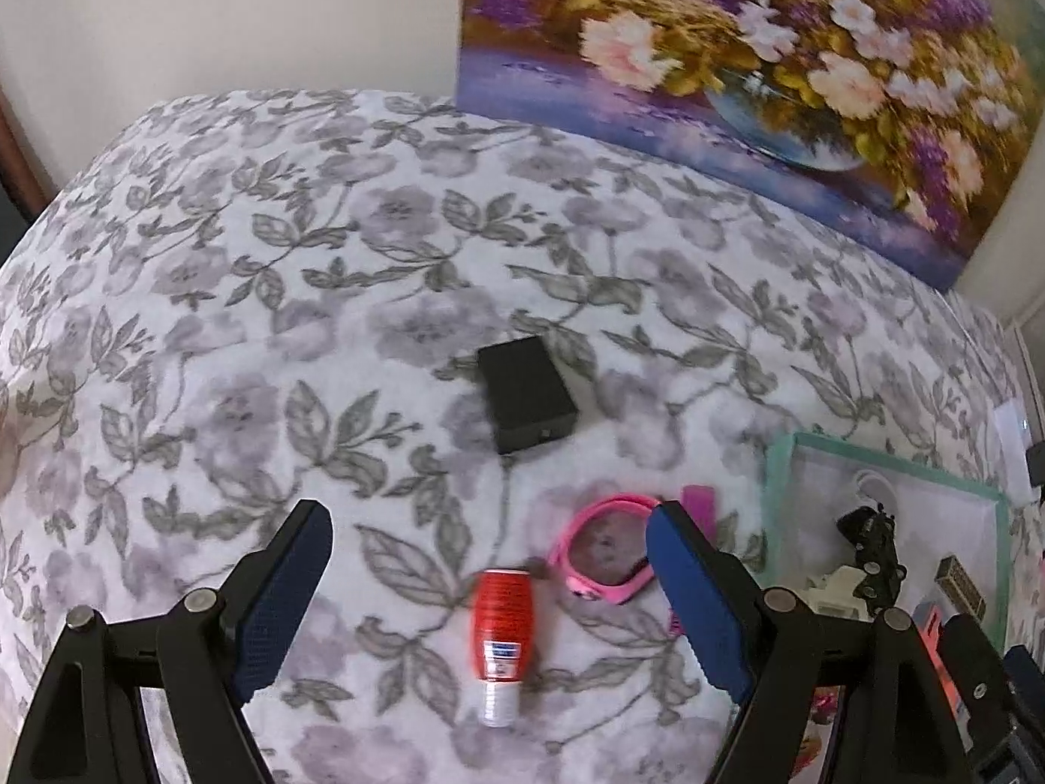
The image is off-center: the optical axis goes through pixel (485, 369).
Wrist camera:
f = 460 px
1. Assuming the axes x right, y down, z forward, what is the location of the red bottle in cm relative to the camera?
(0.9, 10.6, 18.4)
2. x, y, z in cm of the pink watch relative to the camera (x right, y down, z forward)?
(6.0, 8.7, 21.6)
